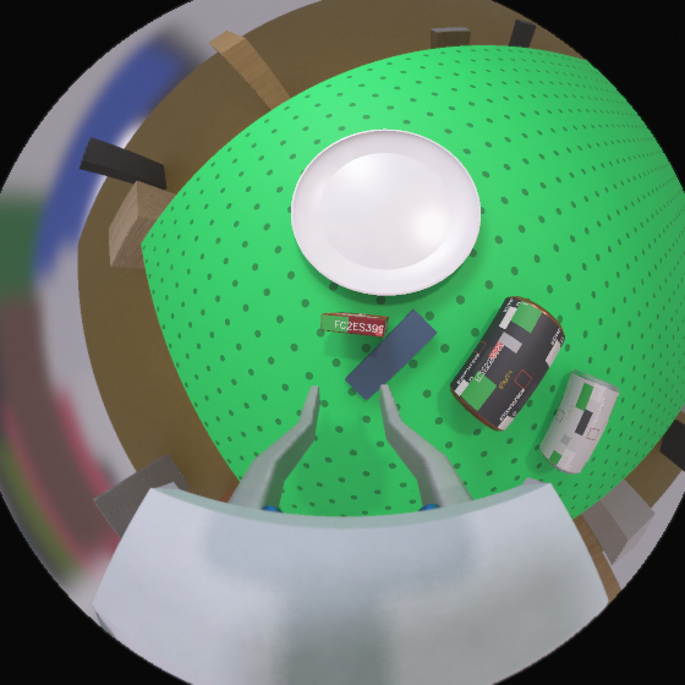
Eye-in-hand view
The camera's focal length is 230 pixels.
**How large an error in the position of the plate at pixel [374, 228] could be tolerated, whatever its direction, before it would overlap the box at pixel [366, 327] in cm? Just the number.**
2.0

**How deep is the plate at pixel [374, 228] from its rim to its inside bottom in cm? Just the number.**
1.6

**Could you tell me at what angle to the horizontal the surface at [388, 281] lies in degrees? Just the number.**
28

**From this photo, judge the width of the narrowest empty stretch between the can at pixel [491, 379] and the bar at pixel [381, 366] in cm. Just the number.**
4.0

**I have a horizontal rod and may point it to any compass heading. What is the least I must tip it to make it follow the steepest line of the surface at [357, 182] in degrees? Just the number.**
0

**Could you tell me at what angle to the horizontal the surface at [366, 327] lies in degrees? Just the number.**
0

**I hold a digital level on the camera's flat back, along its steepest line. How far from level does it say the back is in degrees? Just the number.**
16

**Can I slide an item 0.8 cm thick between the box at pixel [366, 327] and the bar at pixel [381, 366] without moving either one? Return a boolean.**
False

